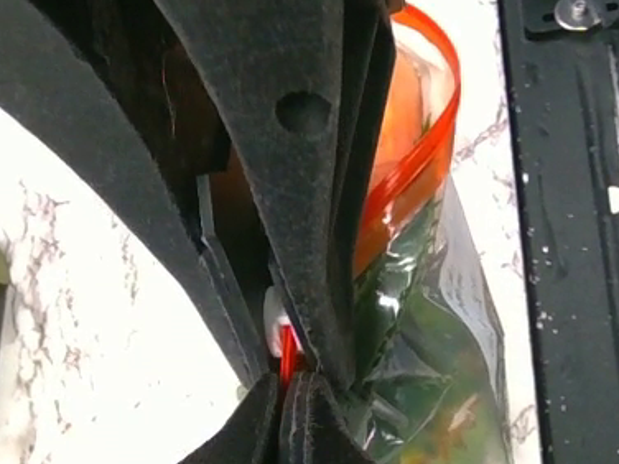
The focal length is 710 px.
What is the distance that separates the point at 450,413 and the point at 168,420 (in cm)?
28.7

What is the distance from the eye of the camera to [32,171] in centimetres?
54.1

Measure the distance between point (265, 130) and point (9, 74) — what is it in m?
0.03

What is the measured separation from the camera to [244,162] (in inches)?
4.31

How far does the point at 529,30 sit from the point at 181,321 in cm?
29.1

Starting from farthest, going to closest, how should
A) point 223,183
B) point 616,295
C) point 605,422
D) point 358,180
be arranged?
point 616,295 > point 605,422 > point 358,180 > point 223,183

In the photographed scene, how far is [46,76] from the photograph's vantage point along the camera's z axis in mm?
94

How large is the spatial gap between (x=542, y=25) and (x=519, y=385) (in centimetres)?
23.3

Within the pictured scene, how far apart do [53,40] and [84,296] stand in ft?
1.38

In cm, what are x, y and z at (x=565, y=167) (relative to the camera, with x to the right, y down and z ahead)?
(15.4, -3.8, 43.2)

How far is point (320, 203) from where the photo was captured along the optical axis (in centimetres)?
11.5

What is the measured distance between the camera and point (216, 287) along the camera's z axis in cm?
13.2

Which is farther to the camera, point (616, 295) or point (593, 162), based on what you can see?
point (593, 162)

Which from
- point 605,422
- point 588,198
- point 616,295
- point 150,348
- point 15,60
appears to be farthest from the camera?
point 150,348

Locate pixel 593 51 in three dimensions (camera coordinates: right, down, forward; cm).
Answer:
(17.8, -11.2, 45.3)

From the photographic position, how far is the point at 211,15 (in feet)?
0.28

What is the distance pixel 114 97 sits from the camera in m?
0.10

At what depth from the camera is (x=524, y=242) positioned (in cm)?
42.4

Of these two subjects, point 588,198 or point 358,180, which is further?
point 588,198

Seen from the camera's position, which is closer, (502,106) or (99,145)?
(99,145)

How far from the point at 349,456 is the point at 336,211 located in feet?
0.18

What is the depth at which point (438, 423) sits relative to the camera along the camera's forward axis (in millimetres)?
182

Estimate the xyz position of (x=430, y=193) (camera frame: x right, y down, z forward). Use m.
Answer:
(0.028, -0.009, 0.168)
